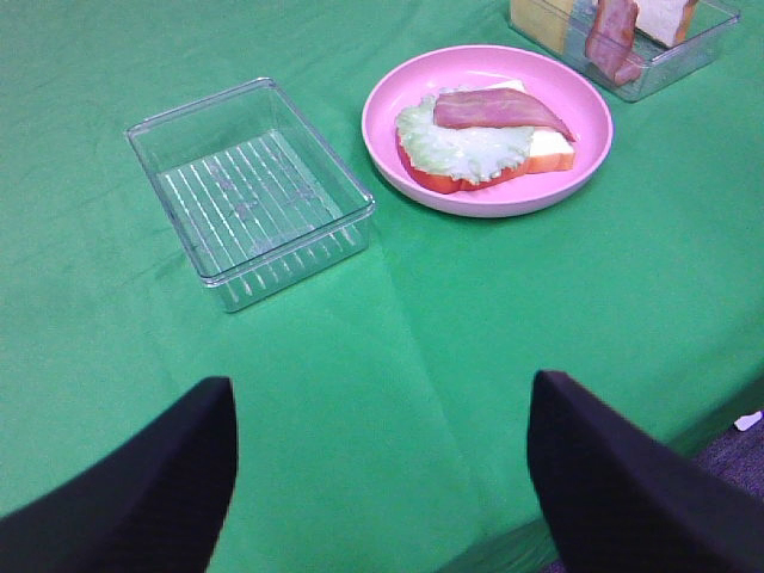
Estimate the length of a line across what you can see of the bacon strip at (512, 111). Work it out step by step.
Physical span ~ 10.5 cm
Edges: (436, 103), (557, 116)
Span in the image = sqrt((557 - 436)**2 + (116 - 103)**2) = 122 px
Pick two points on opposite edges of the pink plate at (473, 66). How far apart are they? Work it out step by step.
Physical span ~ 20.6 cm
Edges: (363, 131), (612, 131)
Span in the image = 612 - 363 = 249 px
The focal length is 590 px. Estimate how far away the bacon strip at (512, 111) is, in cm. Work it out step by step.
Depth = focal length * physical span / span in the image = 590 * 10.5 / 122 = 50.8 cm
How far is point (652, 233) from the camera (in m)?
0.457
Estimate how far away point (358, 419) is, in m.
0.373
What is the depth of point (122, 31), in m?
0.678
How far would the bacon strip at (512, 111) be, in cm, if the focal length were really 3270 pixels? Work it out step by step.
Depth = focal length * physical span / span in the image = 3270 * 10.5 / 122 = 281.4 cm
